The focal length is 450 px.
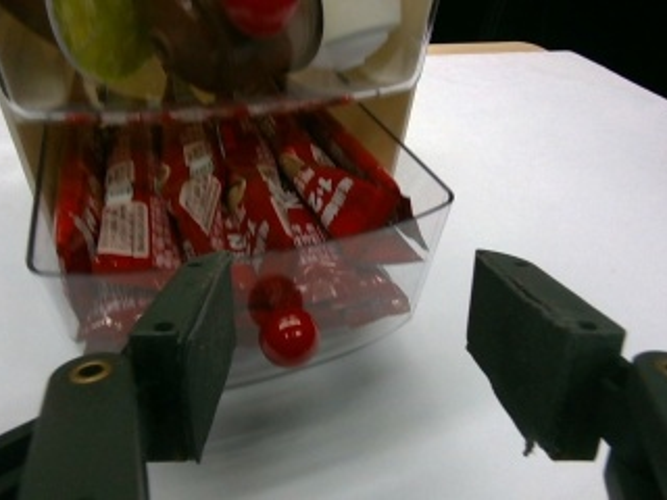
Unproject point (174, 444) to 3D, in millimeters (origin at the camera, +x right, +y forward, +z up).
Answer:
(-25, 70, -31)

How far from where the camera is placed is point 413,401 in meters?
0.180

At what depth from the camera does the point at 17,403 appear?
0.529 feet

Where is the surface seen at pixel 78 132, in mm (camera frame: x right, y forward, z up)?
(-89, 153, 41)

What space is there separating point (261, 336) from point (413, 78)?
9.5 cm

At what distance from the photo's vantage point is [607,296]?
23.6 cm

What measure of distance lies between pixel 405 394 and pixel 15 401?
5.81 inches

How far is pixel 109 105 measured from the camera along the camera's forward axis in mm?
117

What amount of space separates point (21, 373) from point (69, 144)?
92 millimetres

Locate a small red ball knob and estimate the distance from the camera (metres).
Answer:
[288,336], 0.121 metres

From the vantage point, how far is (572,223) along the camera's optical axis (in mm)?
281

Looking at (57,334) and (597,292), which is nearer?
(57,334)

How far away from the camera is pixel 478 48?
56.3 centimetres

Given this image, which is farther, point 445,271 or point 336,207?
point 445,271

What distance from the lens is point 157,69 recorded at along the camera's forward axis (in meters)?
0.116

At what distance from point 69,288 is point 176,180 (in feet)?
0.174

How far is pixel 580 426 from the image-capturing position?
75mm

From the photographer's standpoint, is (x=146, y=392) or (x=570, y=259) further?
(x=570, y=259)
